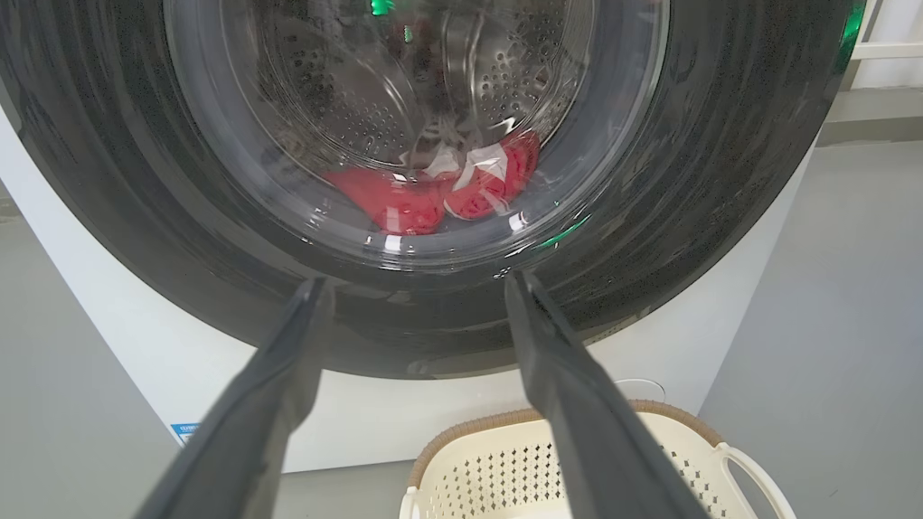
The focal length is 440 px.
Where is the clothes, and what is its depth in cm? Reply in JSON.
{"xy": [415, 201], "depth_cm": 36.4}
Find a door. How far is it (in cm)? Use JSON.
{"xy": [758, 119], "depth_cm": 25.1}
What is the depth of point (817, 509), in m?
0.43
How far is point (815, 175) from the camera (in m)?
0.96
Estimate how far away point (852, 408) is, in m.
0.52
